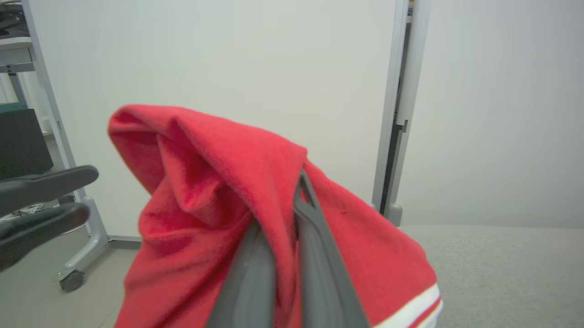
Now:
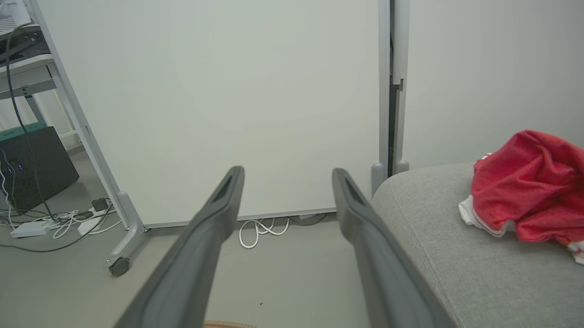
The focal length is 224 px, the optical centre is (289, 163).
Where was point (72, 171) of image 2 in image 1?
[46, 159]
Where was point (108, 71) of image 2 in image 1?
[90, 66]
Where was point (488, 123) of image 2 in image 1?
[489, 177]
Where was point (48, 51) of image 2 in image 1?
[28, 34]
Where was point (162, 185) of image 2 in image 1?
[133, 196]
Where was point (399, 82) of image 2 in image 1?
[403, 123]
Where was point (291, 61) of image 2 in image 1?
[292, 85]
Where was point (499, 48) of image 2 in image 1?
[509, 103]
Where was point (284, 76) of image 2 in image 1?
[282, 99]
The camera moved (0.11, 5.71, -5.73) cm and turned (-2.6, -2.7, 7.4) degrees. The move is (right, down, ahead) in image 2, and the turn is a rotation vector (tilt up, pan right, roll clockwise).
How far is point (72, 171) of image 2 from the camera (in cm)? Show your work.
Same point in image 1: (46, 159)
Lens distortion: too large to triangulate
Depth ≈ 183.5 cm
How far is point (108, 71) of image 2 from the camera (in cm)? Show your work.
Same point in image 1: (90, 66)
Lens distortion: too large to triangulate
Depth ≈ 67.6 cm
